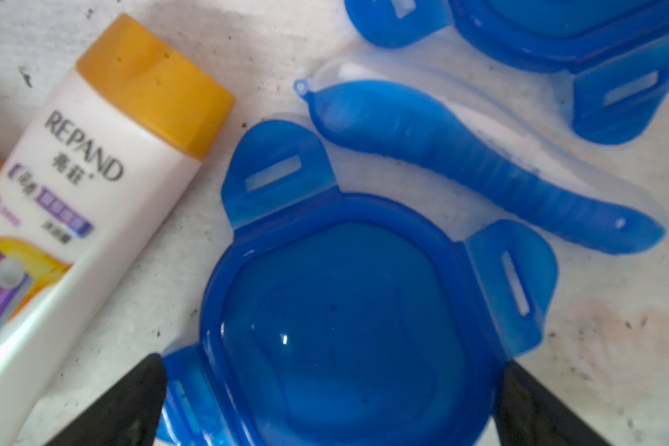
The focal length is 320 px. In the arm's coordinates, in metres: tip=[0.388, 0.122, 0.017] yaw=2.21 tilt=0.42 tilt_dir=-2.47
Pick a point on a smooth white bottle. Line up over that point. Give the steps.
Smooth white bottle: at (74, 207)
Spot straight below the gripper: (326, 365)
Offset right in the image ≈ -0.062 m
Offset up in the image ≈ 0.045 m
Image right, in the arm's axes = (cos(yaw), sin(yaw)) = (cos(2.21), sin(2.21)) = (-0.597, 0.803)
Image up, in the arm's axes = (-sin(yaw), cos(yaw)) = (-0.803, -0.597)
Move = offset right × image right + offset up × image up = -0.062 × (-0.597, 0.803) + 0.045 × (-0.803, -0.597) = (0.001, -0.077) m
Target = tip + move = (0.388, 0.122) + (0.001, -0.077) = (0.389, 0.045) m
Length of the move = √(0.001² + (-0.077)²) = 0.077 m
Lined up to begin with (within 0.02 m)? 0.077 ≥ 0.02, so no
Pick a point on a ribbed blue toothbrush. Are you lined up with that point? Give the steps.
Ribbed blue toothbrush: at (493, 167)
Spot straight below the gripper: (326, 365)
Offset right in the image ≈ 0.046 m
Offset up in the image ≈ 0.055 m
Image right, in the arm's axes = (cos(yaw), sin(yaw)) = (cos(2.21), sin(2.21)) = (-0.597, 0.803)
Image up, in the arm's axes = (-sin(yaw), cos(yaw)) = (-0.803, -0.597)
Move = offset right × image right + offset up × image up = 0.046 × (-0.597, 0.803) + 0.055 × (-0.803, -0.597) = (-0.072, 0.004) m
Target = tip + move = (0.388, 0.122) + (-0.072, 0.004) = (0.316, 0.126) m
Length of the move = √((-0.072)² + 0.004²) = 0.072 m
Lined up (within 0.02 m)? 0.072 ≥ 0.02, so no
